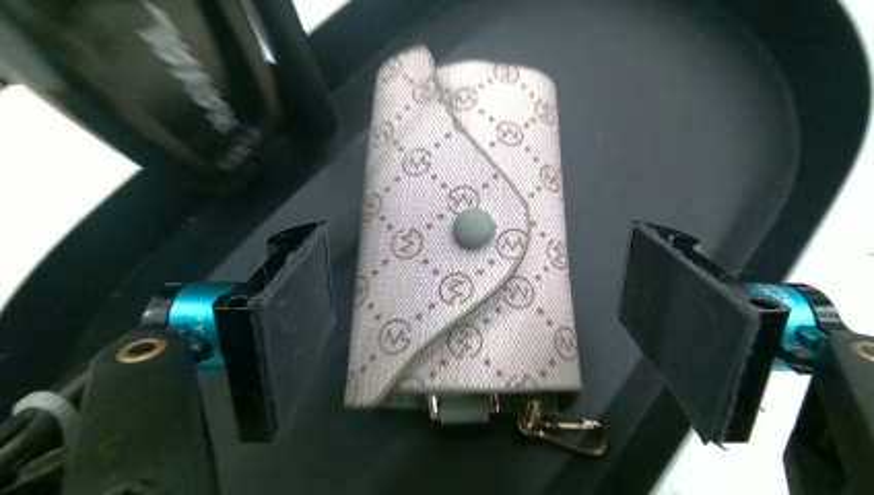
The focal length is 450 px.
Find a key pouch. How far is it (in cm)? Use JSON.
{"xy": [464, 238], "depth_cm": 11.3}
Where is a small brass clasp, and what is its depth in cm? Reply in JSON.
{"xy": [561, 427], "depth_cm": 12.7}
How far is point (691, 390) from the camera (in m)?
0.079
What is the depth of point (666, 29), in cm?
17.7
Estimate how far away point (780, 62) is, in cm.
16.6
